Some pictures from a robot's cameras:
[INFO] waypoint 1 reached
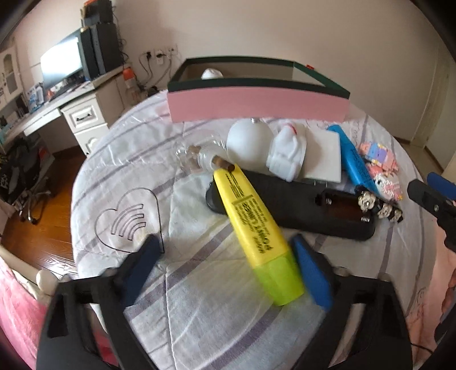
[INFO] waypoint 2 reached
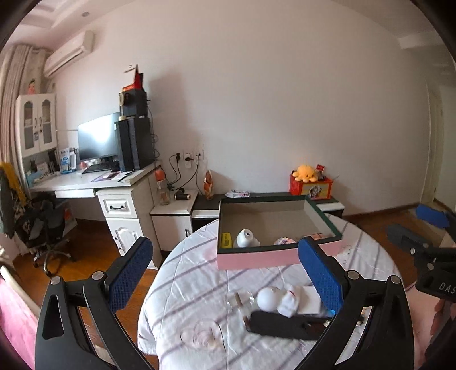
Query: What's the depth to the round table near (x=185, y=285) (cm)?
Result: The round table near (x=185, y=285) sits about 28.9 cm away.
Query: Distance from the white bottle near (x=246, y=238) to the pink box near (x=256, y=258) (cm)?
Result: Around 4.6 cm.
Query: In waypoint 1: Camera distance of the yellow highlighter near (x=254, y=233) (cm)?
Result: Maybe 9.6 cm.
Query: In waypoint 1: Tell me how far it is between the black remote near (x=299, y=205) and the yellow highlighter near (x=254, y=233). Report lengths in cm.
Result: Best guess: 4.6 cm.
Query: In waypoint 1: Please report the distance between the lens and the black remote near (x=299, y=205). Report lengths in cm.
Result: 11.9 cm or so.
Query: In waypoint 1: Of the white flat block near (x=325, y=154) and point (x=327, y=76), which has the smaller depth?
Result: The white flat block near (x=325, y=154) is the nearer one.
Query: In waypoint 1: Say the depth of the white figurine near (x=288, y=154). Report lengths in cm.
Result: It's roughly 12.6 cm from the lens.
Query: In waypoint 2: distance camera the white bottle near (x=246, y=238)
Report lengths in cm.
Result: 34.3 cm or so.
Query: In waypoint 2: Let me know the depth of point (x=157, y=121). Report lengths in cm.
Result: About 129.1 cm from the camera.
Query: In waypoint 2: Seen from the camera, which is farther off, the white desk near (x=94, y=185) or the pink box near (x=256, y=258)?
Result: The farther one is the white desk.
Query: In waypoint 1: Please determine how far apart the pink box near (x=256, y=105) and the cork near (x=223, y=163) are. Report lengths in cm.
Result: My estimate is 13.7 cm.
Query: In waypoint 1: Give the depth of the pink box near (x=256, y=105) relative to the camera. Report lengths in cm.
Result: The depth is 21.4 cm.
